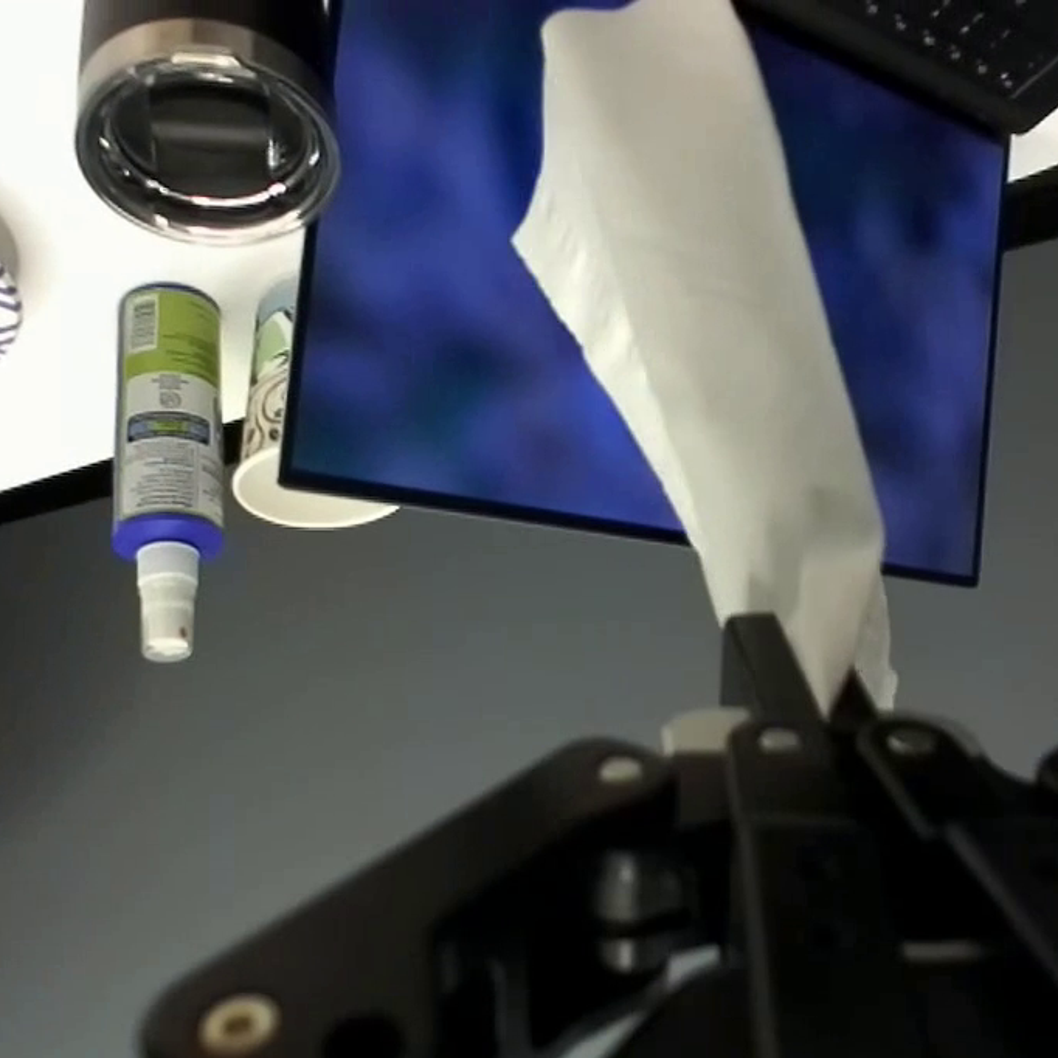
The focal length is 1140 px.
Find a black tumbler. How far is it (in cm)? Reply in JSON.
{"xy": [202, 118], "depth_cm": 31.2}
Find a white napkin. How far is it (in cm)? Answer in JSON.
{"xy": [656, 238], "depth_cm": 17.7}
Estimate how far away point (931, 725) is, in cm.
13.0
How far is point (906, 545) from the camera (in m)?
0.52
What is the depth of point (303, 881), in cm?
191.8
